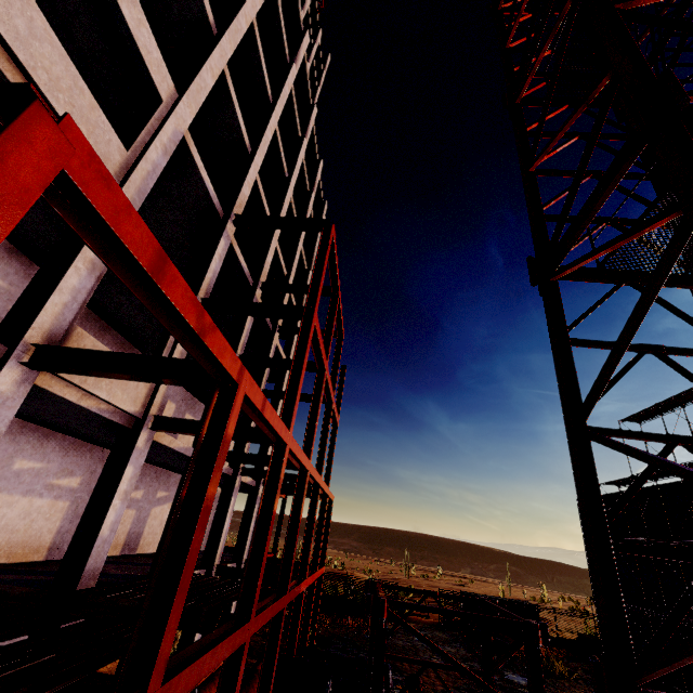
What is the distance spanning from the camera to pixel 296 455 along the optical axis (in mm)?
10203

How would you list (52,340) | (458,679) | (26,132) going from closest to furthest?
(26,132), (52,340), (458,679)

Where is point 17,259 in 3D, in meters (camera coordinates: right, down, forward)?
(-9.14, -2.42, 9.63)

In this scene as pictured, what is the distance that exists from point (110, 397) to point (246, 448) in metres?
9.57

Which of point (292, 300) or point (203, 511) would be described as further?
point (292, 300)

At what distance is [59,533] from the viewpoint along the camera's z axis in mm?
11742

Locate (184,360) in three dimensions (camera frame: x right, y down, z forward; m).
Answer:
(-2.69, 0.22, 5.75)

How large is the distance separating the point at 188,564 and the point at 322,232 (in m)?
10.9

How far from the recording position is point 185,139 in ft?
34.1

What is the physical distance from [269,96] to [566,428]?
18.9 m

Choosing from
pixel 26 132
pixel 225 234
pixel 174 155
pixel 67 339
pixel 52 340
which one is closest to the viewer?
pixel 26 132

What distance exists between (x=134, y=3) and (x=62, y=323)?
7418mm

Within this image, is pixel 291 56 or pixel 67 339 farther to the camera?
pixel 291 56

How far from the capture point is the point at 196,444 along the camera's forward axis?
199 inches

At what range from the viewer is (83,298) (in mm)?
7035

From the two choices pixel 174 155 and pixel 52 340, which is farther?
pixel 174 155

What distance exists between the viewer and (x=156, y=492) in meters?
17.0

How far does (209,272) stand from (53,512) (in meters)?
9.48

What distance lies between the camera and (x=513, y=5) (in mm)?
8531

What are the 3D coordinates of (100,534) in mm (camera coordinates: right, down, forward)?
(-5732, 4371, 8062)

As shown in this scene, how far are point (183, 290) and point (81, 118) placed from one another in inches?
236

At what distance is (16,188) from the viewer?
2006 millimetres

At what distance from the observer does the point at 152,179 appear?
8680 mm
